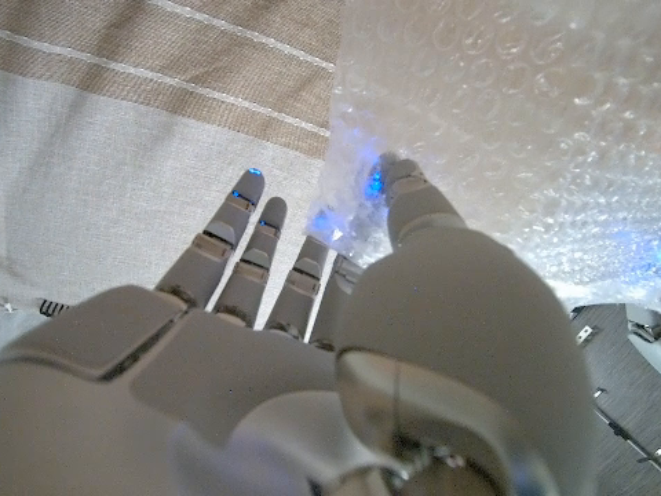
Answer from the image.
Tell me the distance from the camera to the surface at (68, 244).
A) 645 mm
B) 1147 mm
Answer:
A
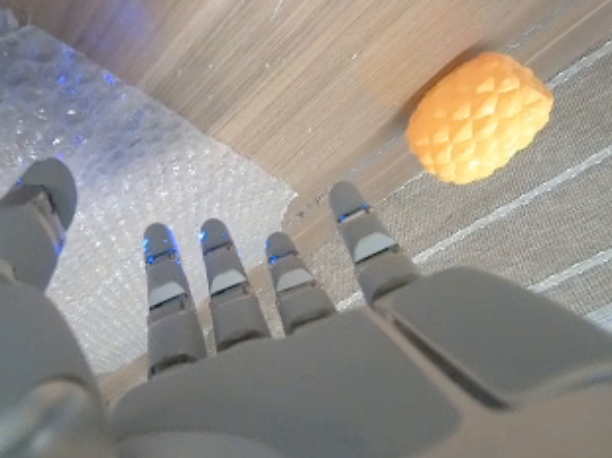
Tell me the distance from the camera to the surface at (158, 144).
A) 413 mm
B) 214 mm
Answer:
B
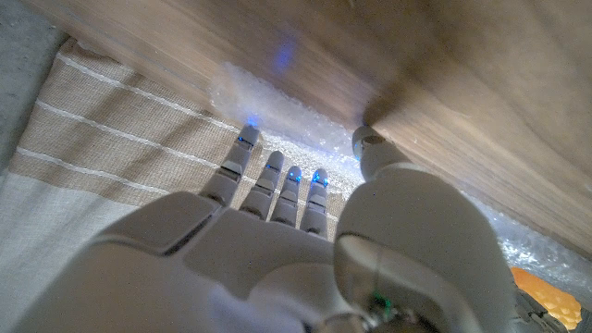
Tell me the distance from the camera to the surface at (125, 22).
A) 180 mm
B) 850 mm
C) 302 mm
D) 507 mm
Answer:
A
